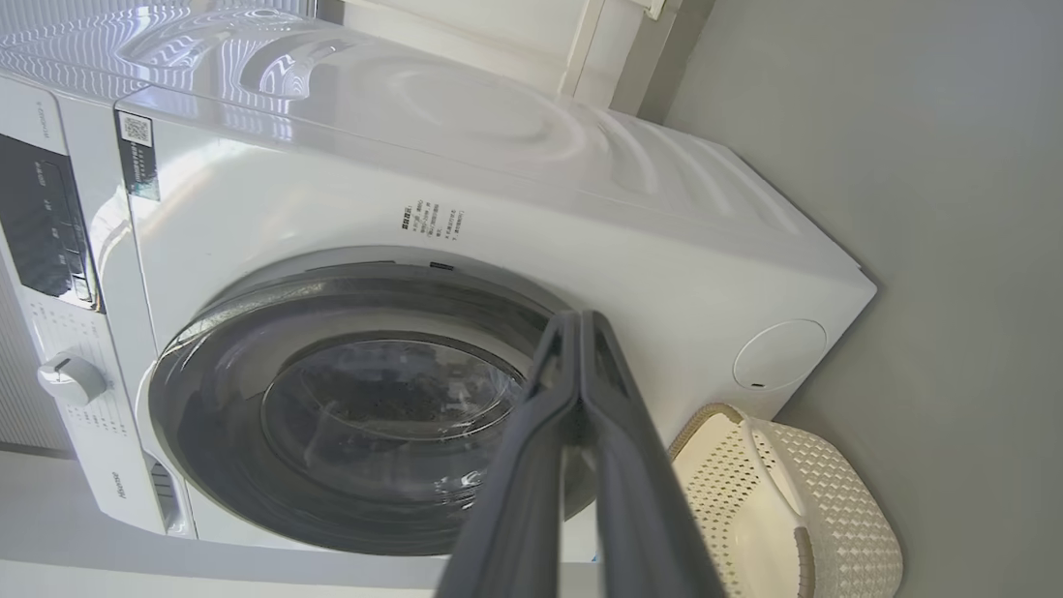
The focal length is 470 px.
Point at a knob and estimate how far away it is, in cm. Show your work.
Pixel: (71, 378)
Edges: (50, 359), (93, 399)
Size in pixels = sqrt((93 - 50)^2 + (399 - 359)^2) = 59 px
Actual size: about 5.1 cm
Distance = focal length * actual size / size in pixels = 470 * 5.1 / 59 = 40.6 cm
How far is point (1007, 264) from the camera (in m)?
0.387
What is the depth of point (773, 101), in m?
0.753
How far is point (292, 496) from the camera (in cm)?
51.2
